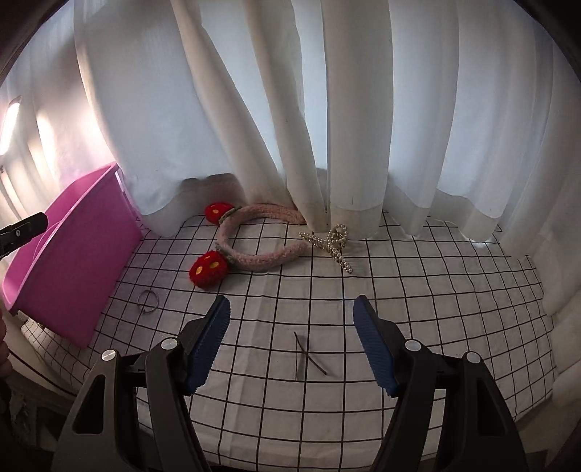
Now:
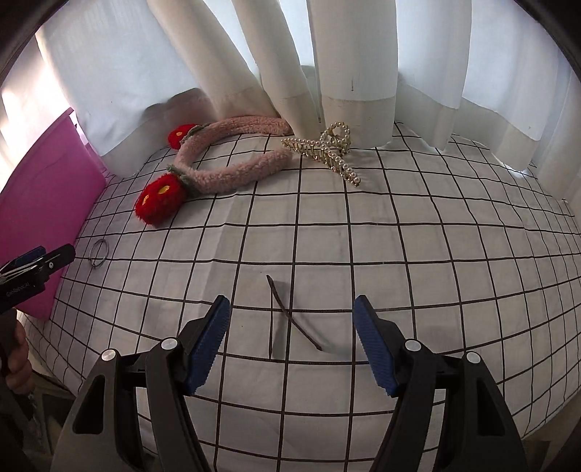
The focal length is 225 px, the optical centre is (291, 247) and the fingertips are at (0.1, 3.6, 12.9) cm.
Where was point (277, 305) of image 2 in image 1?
[299, 349]
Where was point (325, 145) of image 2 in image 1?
[330, 240]
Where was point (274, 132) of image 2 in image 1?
[292, 221]
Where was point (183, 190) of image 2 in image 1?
[227, 266]
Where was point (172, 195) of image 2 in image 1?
[221, 270]
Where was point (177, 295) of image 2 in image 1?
[230, 341]
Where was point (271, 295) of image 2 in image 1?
[296, 343]
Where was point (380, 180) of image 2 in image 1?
[366, 267]
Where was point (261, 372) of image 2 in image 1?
[289, 389]
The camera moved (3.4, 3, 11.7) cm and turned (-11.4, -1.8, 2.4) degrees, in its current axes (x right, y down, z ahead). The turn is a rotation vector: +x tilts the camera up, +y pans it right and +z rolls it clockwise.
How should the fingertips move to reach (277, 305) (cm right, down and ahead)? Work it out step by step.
Match in image 1: (299, 349)
Lens distortion: too large to triangulate
Estimated depth: about 16.8 cm
Right of the camera: about -1.1 cm
Down from the camera: about 4.5 cm
Offset = (right, down, depth) - fingertips = (-1.1, 4.5, 16.8) - (0.1, 3.6, 12.9) = (-1.2, 0.9, 3.9) cm
Is that point where the fingertips would close? no
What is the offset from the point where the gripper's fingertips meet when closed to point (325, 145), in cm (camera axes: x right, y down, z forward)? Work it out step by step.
Match in image 1: (330, 240)
Lens distortion: too large to triangulate
Estimated depth: about 21.5 cm
Right of the camera: about 3.5 cm
Down from the camera: about -10.6 cm
Offset = (right, down, depth) - fingertips = (3.5, -10.6, 21.5) - (0.1, 3.6, 12.9) = (3.4, -14.2, 8.6) cm
Is that point where the fingertips would close? no
